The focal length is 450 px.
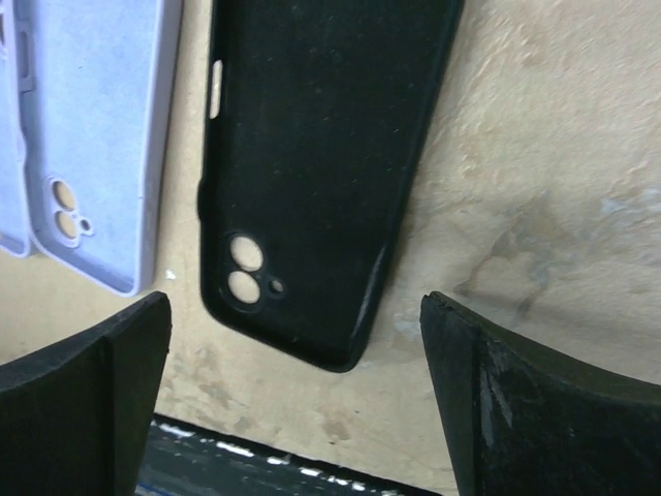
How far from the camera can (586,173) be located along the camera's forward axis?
0.131m

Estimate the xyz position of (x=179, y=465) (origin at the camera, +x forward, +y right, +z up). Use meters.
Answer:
(0.268, -0.094, -0.135)

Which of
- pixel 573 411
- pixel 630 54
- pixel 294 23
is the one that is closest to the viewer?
pixel 573 411

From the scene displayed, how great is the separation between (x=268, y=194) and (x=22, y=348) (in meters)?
0.253

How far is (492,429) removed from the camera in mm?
98

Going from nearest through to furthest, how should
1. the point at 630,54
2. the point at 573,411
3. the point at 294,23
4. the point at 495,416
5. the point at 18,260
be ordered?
the point at 573,411, the point at 495,416, the point at 630,54, the point at 294,23, the point at 18,260

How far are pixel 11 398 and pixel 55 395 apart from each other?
12 mm

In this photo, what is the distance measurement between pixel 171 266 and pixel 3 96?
0.117 metres

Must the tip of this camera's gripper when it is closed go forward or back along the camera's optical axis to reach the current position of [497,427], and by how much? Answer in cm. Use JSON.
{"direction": "back", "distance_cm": 5.3}

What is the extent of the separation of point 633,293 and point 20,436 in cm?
15.7

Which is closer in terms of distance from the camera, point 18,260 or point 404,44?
point 404,44

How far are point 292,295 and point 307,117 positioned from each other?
72 millimetres

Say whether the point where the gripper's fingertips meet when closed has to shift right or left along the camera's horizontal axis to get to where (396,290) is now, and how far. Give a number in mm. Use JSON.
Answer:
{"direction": "right", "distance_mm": 36}

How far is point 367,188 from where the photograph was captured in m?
0.155

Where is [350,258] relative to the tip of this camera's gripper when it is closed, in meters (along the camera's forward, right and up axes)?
(0.019, 0.019, 0.014)

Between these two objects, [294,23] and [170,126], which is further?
[170,126]

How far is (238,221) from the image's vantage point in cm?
18.3

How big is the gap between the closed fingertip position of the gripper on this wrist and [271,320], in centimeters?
5.2

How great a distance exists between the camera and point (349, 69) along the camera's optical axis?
0.466ft

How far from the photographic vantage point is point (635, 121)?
12.2cm

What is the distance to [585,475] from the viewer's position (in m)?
0.068

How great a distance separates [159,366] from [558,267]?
12.7cm

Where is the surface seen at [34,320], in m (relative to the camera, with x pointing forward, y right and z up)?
(0.280, -0.195, -0.048)

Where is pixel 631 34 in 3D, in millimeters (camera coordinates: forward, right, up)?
(116, 74, 53)

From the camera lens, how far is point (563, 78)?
12.4 centimetres

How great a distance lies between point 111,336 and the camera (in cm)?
9.9
